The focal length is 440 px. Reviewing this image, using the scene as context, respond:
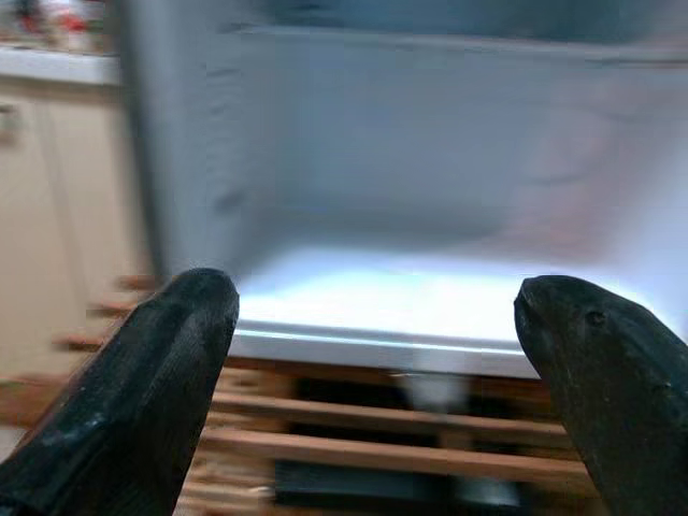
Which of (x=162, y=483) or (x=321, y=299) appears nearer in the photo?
(x=162, y=483)

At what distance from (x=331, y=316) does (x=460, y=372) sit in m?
0.110

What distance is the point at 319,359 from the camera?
13.58 inches

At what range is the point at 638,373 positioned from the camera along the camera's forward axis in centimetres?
6.5

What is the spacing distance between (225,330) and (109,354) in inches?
1.19

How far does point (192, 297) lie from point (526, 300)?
2.76 inches

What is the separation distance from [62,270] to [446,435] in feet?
2.755

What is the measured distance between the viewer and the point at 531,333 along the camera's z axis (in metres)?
0.096

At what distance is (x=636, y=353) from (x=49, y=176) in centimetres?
93.2

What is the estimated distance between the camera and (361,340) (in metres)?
0.344

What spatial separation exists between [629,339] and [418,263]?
364 millimetres

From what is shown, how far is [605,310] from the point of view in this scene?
0.074m

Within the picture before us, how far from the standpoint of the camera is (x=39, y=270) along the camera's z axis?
86.1cm

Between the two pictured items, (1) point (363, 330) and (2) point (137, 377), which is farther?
(1) point (363, 330)

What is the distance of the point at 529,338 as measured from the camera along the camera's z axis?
0.097 m

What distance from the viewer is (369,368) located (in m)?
0.352

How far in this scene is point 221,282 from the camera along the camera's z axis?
92 mm

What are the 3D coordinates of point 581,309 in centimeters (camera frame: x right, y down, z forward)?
(4.2, 1.0, 7.8)

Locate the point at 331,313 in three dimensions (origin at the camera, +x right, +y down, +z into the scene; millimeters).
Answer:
(-11, 49, 347)

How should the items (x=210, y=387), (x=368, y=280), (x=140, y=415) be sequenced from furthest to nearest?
(x=368, y=280), (x=210, y=387), (x=140, y=415)

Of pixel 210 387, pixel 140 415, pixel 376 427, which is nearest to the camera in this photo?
pixel 140 415

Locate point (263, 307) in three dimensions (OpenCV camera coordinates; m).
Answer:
(-0.064, 0.045, 0.348)

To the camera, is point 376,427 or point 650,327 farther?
point 376,427
